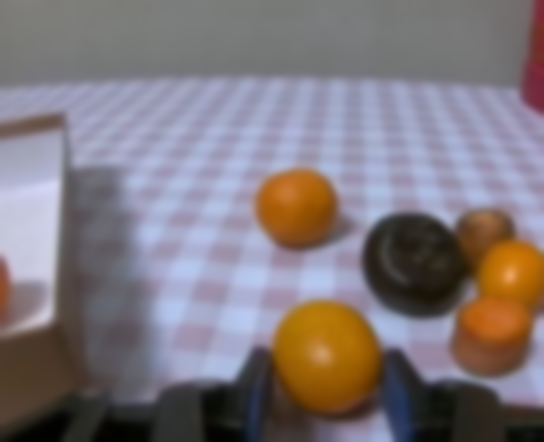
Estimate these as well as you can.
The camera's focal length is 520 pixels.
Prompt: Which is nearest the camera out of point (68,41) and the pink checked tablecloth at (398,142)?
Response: the pink checked tablecloth at (398,142)

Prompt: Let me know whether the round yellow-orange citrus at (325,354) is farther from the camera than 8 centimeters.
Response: yes

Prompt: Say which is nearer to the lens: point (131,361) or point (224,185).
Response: point (131,361)

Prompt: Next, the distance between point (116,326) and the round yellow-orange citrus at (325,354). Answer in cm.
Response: approx. 10.2 centimeters

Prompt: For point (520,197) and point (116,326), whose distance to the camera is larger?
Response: point (520,197)

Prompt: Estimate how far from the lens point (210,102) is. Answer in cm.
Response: approx. 45.8 centimeters

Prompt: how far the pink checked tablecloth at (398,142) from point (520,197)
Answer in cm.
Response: approx. 10.3 centimeters

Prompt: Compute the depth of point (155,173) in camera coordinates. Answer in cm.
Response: approx. 33.1 centimeters

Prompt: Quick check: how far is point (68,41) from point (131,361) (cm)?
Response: approx. 50.8 centimeters

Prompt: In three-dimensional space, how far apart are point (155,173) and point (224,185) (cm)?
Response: approx. 5.1 centimeters

